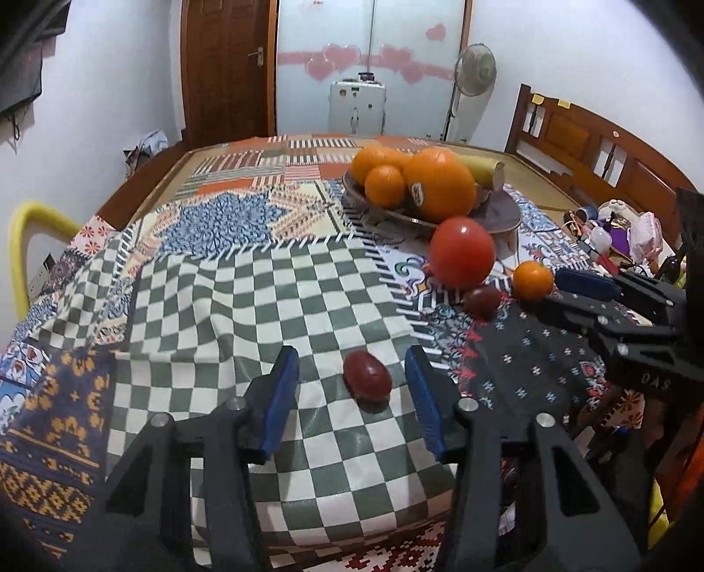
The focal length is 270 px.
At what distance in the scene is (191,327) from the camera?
0.14m

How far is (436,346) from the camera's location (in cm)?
14.9

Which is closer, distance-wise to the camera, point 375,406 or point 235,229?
point 375,406

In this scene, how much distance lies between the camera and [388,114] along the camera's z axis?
1.87m

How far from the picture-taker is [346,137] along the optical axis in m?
1.15

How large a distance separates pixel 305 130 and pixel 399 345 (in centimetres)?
215.3

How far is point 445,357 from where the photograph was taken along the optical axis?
14.3 centimetres

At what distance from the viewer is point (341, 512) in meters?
0.08

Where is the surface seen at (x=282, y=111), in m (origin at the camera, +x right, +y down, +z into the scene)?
(-0.540, -1.316, 1.716)

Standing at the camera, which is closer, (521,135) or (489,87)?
(521,135)

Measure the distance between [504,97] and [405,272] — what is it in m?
1.99

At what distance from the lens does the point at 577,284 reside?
0.510ft

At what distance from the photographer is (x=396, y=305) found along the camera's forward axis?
17.2 centimetres

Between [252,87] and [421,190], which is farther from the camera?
[252,87]

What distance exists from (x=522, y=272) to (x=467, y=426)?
0.482ft

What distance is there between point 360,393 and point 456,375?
0.06 meters

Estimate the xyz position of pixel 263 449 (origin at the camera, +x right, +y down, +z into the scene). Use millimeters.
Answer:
(-24, 45, 60)

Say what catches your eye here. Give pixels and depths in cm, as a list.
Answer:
- fan [475,71]: 123.0 cm
- red tomato [462,251]: 15.7 cm
- dark red small fruit [482,302]: 15.9 cm
- patchwork cloth [263,286]: 17.8 cm
- dark plate [497,217]: 24.8 cm
- red oval fruit [367,379]: 11.7 cm
